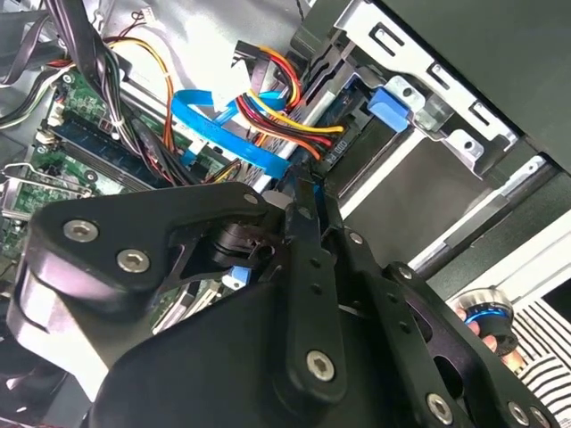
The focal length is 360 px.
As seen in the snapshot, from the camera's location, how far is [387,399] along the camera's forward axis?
71 millimetres

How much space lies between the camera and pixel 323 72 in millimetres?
191

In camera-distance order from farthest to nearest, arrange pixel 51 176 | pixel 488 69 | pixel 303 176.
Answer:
1. pixel 51 176
2. pixel 303 176
3. pixel 488 69

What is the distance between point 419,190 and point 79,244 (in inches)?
7.84

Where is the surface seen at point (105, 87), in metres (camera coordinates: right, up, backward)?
(-0.106, 0.074, -0.209)

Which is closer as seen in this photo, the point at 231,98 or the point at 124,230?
the point at 124,230

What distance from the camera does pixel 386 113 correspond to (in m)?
0.136

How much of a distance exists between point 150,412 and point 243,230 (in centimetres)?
6.1

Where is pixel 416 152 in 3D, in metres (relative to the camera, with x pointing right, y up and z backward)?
(0.095, 0.043, -0.253)

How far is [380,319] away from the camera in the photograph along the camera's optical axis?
8.3cm

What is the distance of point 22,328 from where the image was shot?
7.2 centimetres

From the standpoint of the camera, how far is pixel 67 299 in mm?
65

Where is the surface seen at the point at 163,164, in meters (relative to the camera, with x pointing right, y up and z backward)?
(-0.082, 0.033, -0.243)

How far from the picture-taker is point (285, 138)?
152 mm

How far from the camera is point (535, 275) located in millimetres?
393

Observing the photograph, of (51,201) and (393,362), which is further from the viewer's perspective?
(51,201)

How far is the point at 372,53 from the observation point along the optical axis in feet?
0.391

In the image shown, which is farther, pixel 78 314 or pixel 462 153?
pixel 462 153

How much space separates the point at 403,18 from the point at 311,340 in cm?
10.0

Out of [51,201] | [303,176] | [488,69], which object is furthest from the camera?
[51,201]

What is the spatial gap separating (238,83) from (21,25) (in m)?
0.139

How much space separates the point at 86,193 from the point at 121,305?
0.299 metres

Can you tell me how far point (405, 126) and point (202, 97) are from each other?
103mm
